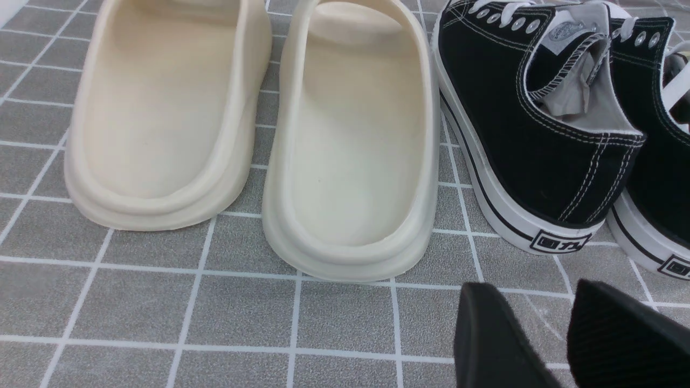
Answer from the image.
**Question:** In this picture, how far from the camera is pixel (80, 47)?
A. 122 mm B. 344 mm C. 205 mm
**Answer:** B

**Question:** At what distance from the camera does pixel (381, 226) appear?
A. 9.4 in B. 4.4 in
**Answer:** A

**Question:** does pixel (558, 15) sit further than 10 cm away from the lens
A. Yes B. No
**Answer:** A

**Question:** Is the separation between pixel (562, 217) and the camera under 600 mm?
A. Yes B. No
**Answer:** A

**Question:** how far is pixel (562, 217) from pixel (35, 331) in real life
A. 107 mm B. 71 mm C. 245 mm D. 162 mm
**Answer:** C

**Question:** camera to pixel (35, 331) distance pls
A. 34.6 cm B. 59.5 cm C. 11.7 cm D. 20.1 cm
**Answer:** D

